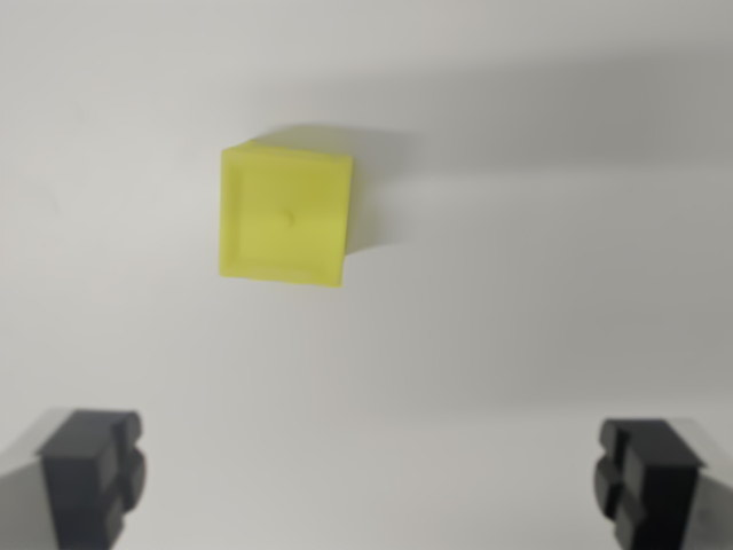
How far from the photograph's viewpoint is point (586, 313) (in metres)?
0.319

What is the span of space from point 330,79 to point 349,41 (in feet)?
0.064

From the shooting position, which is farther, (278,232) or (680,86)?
(680,86)

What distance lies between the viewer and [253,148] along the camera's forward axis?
0.866 feet

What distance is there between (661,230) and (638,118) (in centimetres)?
6.0

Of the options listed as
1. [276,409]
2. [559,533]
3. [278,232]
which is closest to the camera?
[278,232]

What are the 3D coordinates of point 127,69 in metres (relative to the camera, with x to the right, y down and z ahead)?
(-0.117, -0.098, 0.277)

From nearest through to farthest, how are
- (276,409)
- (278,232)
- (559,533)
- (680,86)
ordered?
(278,232) < (680,86) < (276,409) < (559,533)

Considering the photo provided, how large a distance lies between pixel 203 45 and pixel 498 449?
0.270m

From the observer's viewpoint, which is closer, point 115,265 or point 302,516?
point 115,265

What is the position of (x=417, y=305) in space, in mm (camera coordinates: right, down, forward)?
(23, 16, 316)

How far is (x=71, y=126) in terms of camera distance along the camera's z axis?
0.932ft

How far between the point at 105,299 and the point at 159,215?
0.184 feet

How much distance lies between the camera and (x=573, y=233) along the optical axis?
306mm

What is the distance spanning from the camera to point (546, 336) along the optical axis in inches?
12.70

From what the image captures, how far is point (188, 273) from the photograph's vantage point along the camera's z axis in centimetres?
30.7

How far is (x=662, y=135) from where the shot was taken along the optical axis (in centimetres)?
29.2

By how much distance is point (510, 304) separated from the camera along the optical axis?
12.47 inches

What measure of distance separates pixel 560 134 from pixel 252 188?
0.155m

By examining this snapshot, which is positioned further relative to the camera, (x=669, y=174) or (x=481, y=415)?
(x=481, y=415)

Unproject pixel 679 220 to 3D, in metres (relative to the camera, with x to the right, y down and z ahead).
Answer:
(0.159, -0.029, 0.305)

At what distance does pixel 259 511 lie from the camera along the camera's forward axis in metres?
0.352

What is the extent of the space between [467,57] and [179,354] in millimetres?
216
